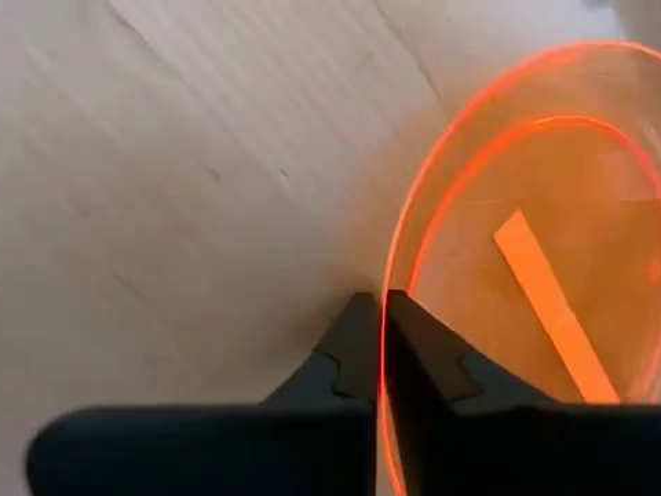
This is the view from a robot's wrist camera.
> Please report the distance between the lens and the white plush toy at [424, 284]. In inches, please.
I don't see the white plush toy anywhere in the frame.
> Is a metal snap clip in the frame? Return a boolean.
false
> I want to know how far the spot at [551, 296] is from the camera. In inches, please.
The spot at [551, 296] sits 5.5 inches from the camera.
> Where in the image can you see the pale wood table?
[128, 181]
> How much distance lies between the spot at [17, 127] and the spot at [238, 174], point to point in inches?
The 3D distance between the spot at [17, 127] and the spot at [238, 174] comes to 1.6 inches.
